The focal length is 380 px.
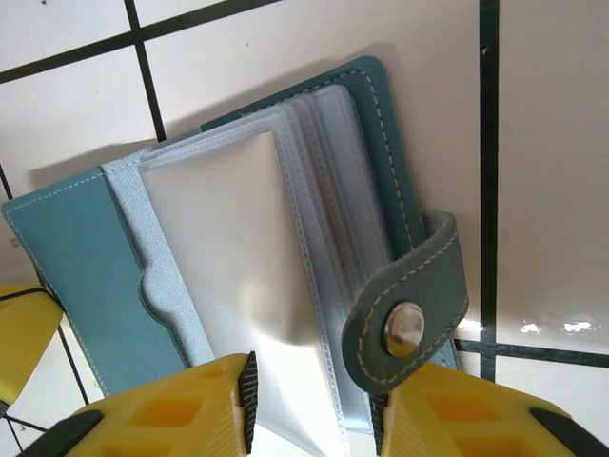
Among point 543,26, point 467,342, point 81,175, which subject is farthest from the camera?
point 81,175

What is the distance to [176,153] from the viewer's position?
111mm

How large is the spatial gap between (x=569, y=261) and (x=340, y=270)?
5.5 centimetres

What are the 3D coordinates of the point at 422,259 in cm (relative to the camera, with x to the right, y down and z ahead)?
(2.4, 0.5, 7.6)

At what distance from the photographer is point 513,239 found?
9.3cm

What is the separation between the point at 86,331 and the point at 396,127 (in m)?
0.155

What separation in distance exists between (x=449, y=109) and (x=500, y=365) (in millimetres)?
71

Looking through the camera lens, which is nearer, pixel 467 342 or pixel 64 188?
pixel 467 342

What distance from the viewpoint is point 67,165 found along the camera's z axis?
0.150 metres

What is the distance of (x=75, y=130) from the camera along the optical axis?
5.58 inches

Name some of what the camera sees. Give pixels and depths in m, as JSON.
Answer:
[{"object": "card holder", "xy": [239, 248], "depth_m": 0.105}, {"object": "strap", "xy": [409, 319], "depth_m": 0.070}]

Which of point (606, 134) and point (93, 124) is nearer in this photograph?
point (606, 134)

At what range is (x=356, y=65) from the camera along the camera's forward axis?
9.2cm

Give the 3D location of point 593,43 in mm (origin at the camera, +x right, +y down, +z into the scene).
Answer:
(58, -38, 75)

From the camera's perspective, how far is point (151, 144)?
0.424ft

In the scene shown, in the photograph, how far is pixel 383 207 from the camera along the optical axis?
9.7 cm

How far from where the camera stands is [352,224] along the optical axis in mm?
96

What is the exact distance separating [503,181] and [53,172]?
0.166 metres
